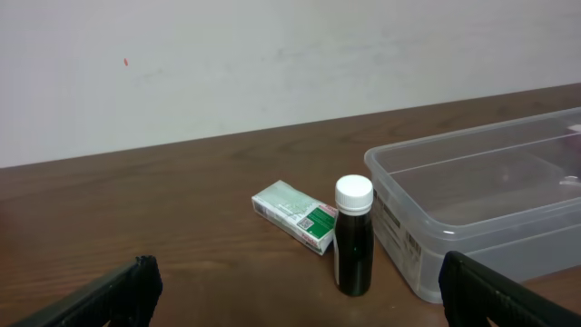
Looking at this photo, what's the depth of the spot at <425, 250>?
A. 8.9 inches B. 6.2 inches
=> A
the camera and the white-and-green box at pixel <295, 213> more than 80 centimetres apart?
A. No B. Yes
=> A
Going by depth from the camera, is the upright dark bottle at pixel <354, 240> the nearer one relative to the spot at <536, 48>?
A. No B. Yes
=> B
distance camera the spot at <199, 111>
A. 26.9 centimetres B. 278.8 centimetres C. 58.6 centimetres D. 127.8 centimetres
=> C
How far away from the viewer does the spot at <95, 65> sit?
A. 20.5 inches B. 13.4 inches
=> A
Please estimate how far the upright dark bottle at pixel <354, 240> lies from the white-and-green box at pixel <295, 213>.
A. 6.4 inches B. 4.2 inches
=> B
